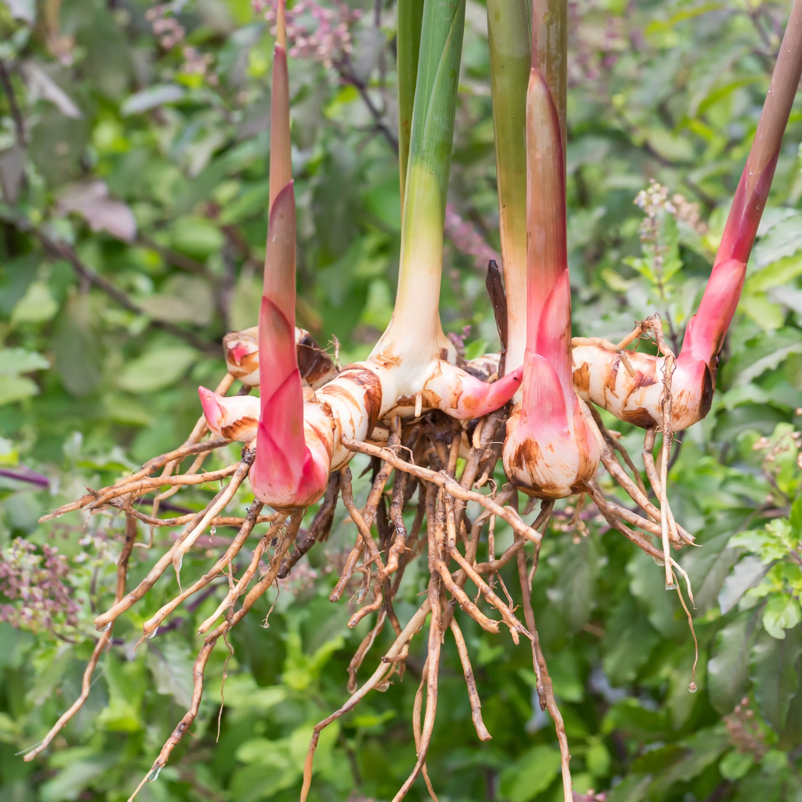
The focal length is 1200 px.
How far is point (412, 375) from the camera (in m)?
0.419
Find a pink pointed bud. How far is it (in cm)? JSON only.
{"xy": [282, 379], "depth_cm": 35.0}
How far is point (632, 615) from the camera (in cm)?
59.9
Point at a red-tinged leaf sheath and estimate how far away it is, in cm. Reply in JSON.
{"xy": [546, 382], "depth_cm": 37.1}
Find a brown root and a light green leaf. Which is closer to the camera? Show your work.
Brown root: at (97, 648), depth ≈ 42.3 cm
Light green leaf: at (731, 662), depth ≈ 51.3 cm
Comparison: 42.3 < 51.3
Answer: brown root
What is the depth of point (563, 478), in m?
0.376
